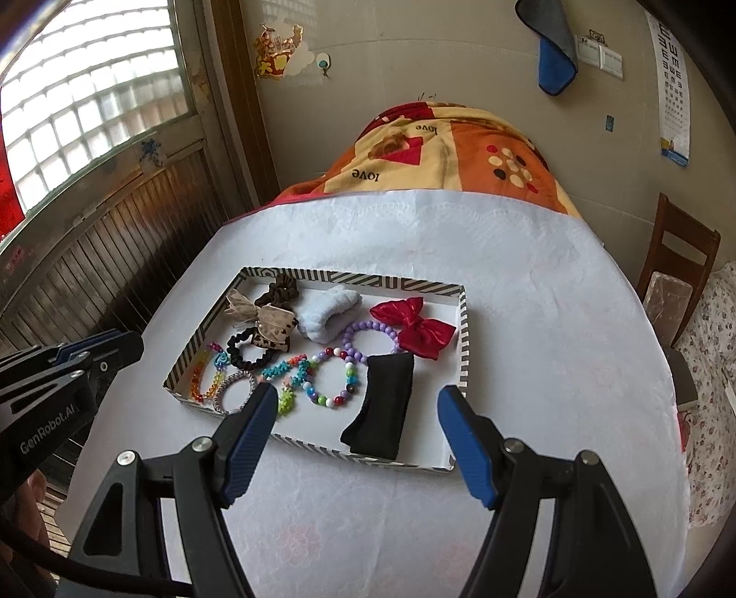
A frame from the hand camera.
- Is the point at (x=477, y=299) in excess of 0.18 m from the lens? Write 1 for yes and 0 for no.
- 1
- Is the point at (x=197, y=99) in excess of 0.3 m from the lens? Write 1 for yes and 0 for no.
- 1
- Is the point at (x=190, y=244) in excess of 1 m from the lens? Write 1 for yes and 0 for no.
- 0
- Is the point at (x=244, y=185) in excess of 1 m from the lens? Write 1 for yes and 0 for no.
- 0
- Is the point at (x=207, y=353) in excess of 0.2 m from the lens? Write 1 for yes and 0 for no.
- 1
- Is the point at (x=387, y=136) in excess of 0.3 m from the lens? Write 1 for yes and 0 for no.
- 1
